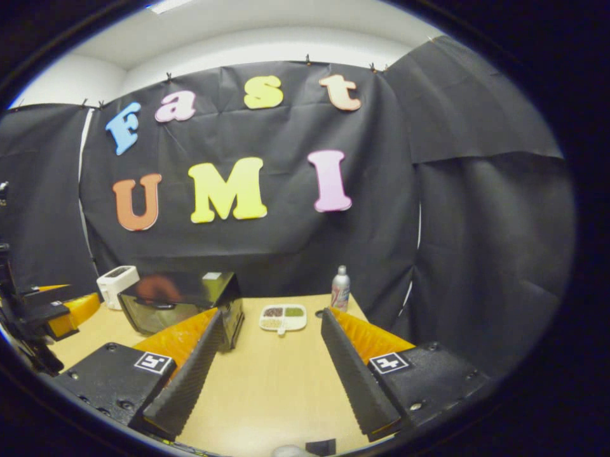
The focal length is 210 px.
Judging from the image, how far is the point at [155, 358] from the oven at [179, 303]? 17.6 in
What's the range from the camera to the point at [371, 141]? 32.9 in
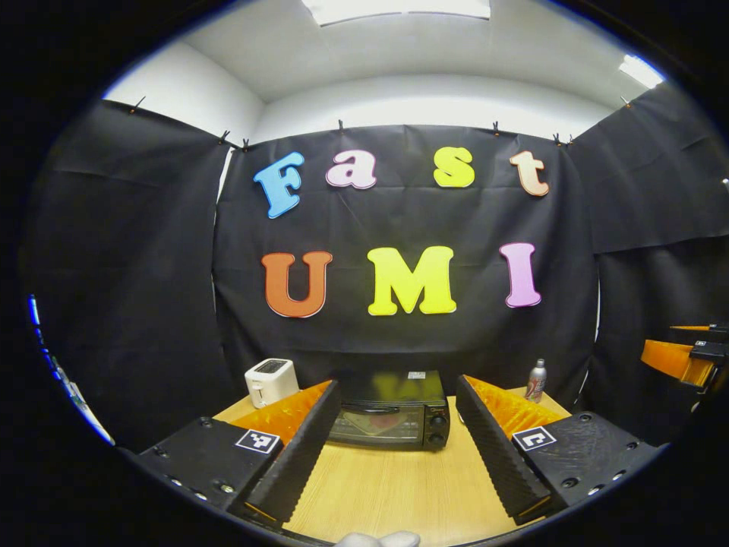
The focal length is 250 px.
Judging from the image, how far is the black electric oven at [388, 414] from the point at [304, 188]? 40.0 in
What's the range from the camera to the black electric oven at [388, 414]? 17.2 in
